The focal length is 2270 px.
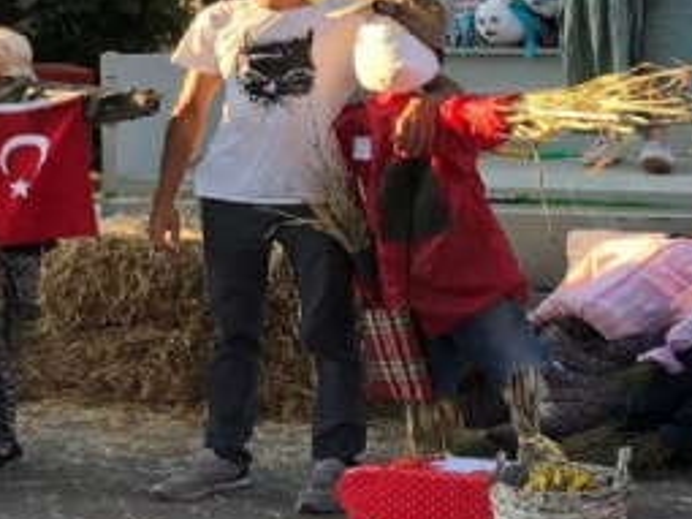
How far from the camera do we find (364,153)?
656 cm

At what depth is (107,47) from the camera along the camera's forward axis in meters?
13.9

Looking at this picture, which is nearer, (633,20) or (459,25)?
(633,20)

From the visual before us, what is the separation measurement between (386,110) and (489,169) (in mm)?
3108

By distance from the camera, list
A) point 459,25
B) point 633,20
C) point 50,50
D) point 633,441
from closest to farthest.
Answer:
point 633,441 < point 633,20 < point 459,25 < point 50,50

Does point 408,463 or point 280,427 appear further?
point 280,427

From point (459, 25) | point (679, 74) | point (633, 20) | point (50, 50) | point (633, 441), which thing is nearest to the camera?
point (679, 74)

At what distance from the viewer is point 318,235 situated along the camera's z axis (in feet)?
21.7

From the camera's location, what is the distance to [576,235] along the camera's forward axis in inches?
315

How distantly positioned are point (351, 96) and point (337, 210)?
0.42 meters

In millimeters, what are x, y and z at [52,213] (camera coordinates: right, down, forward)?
(-891, -141, 6959)

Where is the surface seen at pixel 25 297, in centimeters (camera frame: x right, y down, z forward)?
(-104, 12, 742)

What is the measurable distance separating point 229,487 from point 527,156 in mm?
3364

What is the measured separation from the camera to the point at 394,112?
6.35 metres

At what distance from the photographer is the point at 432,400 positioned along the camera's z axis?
6.62 meters

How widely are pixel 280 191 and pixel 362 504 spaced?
962mm

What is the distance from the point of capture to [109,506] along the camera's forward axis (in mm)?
6832

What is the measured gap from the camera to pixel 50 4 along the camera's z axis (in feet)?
45.8

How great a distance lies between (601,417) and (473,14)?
14.8 feet

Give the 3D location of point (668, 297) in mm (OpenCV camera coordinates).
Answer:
(1073, 127, 7505)

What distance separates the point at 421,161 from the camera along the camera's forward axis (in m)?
6.32

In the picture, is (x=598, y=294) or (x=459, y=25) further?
(x=459, y=25)

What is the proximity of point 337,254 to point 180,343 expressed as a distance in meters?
1.82
